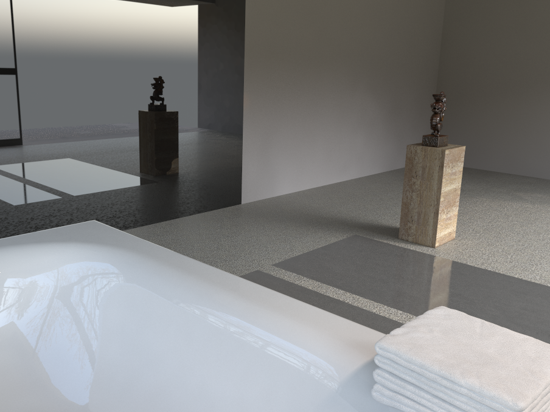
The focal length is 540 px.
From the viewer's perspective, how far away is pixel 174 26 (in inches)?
155

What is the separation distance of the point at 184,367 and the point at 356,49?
4699 millimetres

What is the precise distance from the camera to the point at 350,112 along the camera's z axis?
19.1ft

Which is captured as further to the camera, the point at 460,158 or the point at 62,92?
the point at 460,158

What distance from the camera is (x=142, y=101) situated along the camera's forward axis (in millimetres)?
3848

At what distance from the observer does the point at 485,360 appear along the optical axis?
3.63 ft

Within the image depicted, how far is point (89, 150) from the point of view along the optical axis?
362 cm

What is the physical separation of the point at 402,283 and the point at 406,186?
0.95m

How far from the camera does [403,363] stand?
44.0 inches

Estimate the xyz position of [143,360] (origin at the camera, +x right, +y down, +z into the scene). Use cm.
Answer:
(-44, 51, 180)

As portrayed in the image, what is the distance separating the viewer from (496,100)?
6755 millimetres

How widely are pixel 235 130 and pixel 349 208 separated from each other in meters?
1.22

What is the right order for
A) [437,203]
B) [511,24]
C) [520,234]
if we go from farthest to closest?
[511,24] → [520,234] → [437,203]

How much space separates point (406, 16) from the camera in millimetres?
6321

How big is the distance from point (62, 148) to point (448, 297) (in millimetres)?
2535

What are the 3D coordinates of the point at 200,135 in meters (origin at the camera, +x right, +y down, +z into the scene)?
(-0.60, -0.56, 4.32)

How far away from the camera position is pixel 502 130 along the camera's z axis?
267 inches

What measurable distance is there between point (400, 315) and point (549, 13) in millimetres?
5106

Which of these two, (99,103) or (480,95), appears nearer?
(99,103)

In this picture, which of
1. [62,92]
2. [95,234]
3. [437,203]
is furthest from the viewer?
[437,203]

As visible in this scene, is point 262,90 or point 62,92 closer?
point 62,92

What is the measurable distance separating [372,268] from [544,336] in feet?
3.51

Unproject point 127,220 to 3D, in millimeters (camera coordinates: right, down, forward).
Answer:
(-1084, 109, 3955)
